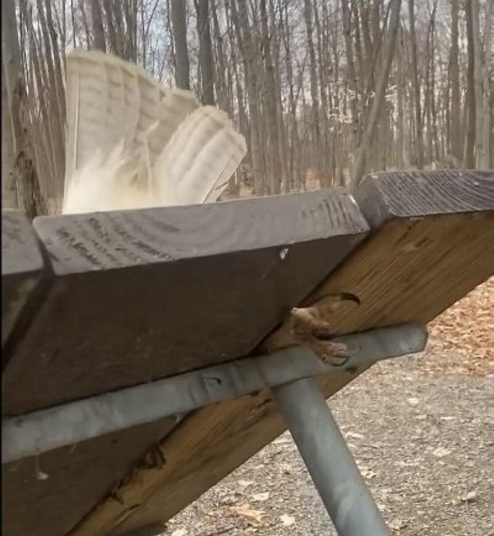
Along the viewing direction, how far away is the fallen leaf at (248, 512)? Somewhere near 358.7 cm.
